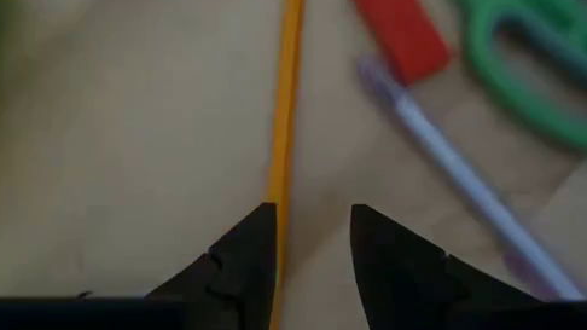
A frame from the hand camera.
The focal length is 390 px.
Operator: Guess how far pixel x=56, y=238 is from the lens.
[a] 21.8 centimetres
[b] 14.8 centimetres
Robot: b
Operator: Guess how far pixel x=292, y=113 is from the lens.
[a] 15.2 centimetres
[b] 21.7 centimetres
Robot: a
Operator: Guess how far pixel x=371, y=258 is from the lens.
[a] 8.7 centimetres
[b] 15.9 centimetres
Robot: a
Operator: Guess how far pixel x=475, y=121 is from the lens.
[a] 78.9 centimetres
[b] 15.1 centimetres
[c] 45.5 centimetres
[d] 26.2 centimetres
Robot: b
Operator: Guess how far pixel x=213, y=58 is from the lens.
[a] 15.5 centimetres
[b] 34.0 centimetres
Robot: a
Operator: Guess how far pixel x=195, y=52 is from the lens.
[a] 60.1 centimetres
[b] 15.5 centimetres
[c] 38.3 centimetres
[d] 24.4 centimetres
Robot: b
